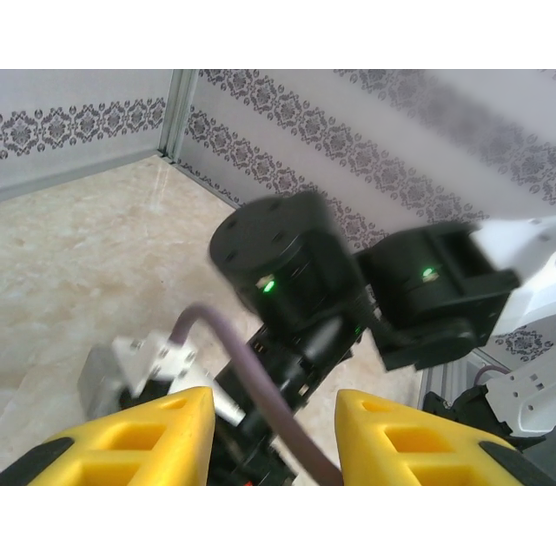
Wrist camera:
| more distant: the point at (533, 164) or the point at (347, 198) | point at (347, 198) |
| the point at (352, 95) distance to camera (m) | 0.617 |
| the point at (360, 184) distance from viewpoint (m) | 0.686 |
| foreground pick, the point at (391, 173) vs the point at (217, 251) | point at (217, 251) |
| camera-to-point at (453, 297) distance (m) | 0.189 |
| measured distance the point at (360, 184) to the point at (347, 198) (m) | 0.038 |
